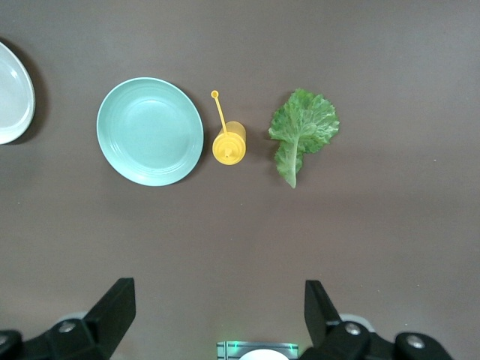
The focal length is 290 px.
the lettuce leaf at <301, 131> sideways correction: 12.2 centimetres to the right
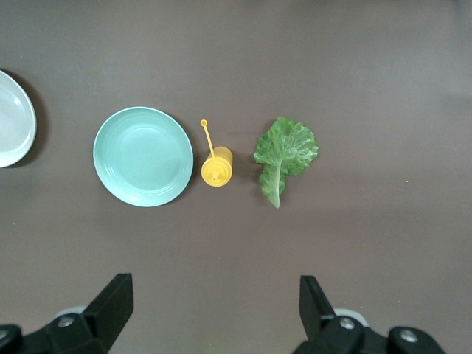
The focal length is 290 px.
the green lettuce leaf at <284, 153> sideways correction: 10.5 centimetres to the right
